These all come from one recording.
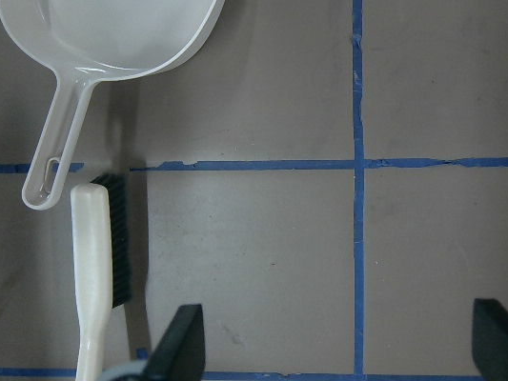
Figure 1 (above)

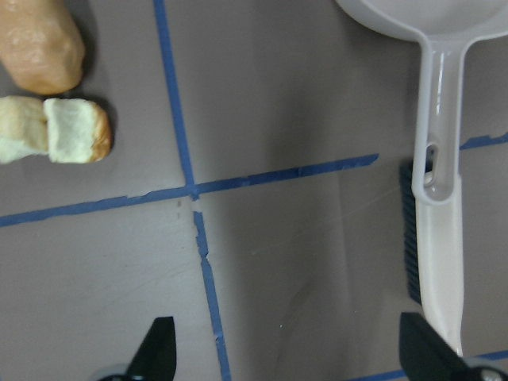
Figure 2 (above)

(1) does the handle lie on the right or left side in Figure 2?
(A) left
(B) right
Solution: (B)
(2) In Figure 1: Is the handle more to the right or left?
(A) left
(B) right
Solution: (A)
